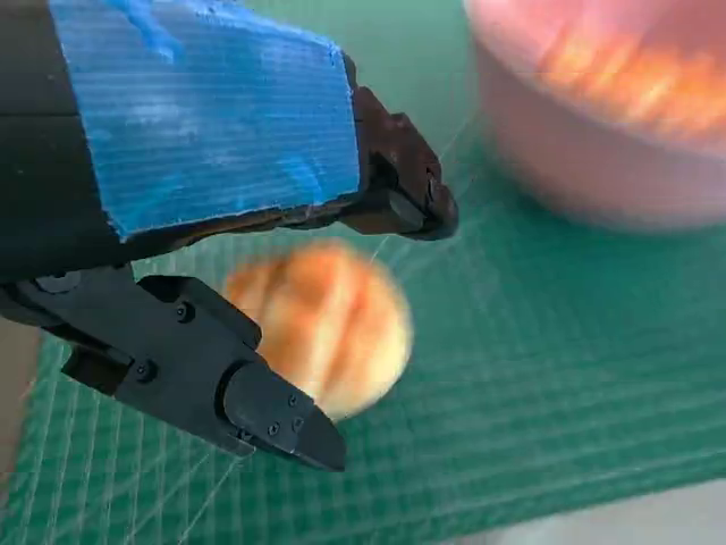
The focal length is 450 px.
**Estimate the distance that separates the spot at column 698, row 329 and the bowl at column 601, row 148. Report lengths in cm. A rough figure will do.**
~11 centimeters

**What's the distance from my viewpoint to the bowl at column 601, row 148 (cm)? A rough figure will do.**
I'd estimate 17 centimeters.

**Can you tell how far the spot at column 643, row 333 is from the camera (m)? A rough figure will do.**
I'd say 0.21 meters.

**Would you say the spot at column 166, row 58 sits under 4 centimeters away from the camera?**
no

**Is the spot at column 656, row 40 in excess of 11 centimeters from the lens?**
yes

